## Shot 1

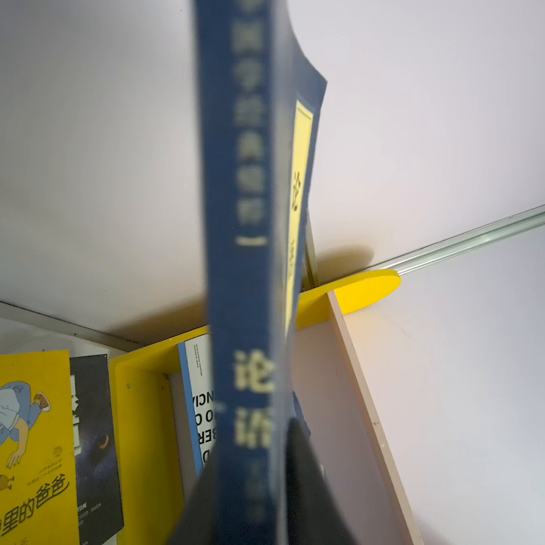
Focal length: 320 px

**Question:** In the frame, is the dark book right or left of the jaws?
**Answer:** left

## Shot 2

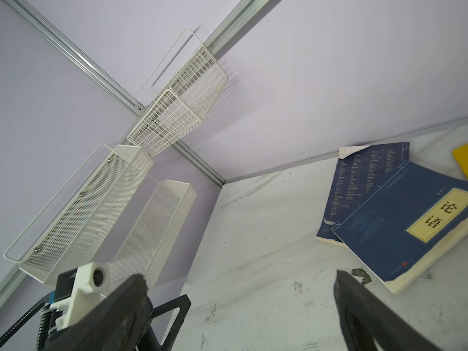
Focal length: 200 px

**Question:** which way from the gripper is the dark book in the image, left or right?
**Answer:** right

